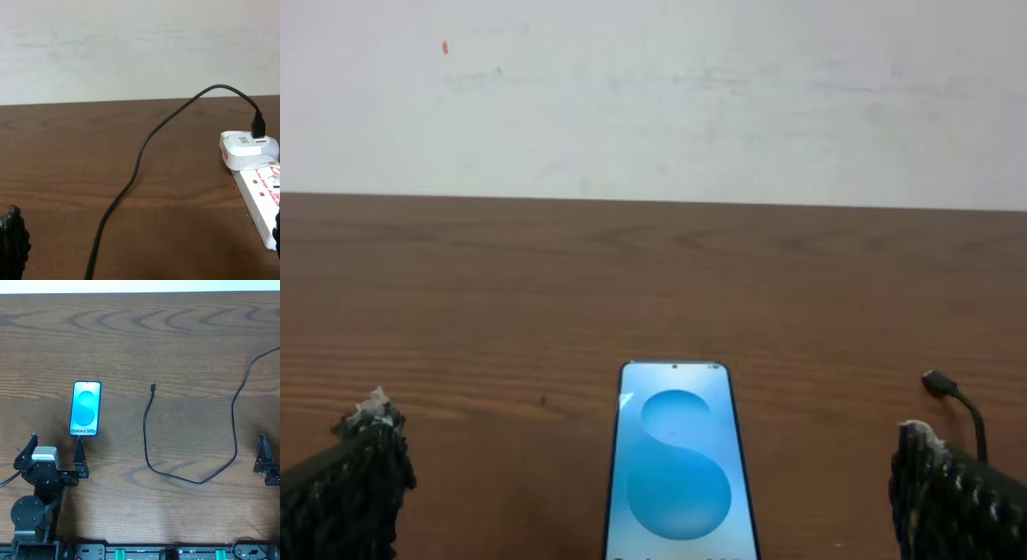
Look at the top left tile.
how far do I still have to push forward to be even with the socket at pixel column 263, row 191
17 cm
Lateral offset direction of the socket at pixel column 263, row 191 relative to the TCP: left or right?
right
